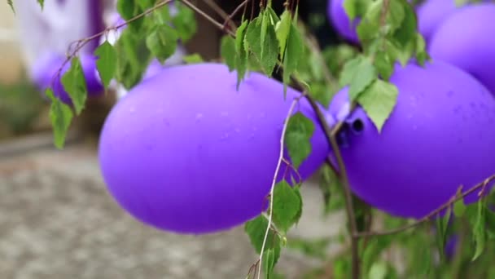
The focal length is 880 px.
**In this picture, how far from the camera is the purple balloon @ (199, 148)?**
The depth is 92.2 centimeters.

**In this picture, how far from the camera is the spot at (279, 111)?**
The depth is 95.1 centimeters.

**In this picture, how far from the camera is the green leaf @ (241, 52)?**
The depth is 76.7 centimeters.

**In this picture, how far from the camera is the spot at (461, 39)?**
The depth is 110.7 centimeters.

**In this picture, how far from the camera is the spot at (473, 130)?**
The depth is 95.4 centimeters.

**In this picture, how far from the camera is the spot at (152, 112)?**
The depth is 94.1 centimeters.

